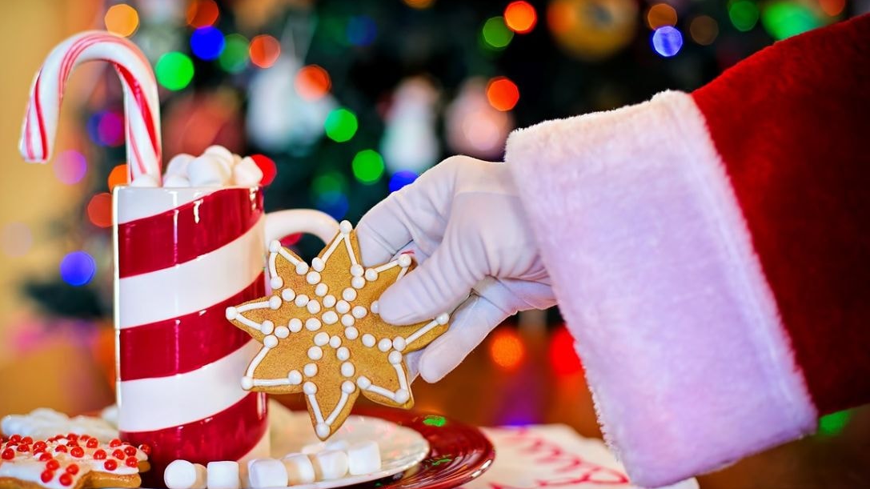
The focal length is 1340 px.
The straight-line distance between the red and white striped mug located at 191,319 and the white glove located at 456,256 is 14 centimeters.
The depth of the snowflake-shaped cookie located at 330,333 is 63 centimeters.
Looking through the camera, the red and white striped mug located at 191,319 is about 64 centimeters away.
The camera is separated from the point at 795,226 by 54 centimeters.
The image puts the white glove located at 456,256 at a depth of 60 centimeters.
In terms of distance to the camera, between the candy cane located at 131,90 and the point at 650,325 the larger belongs to the candy cane located at 131,90.
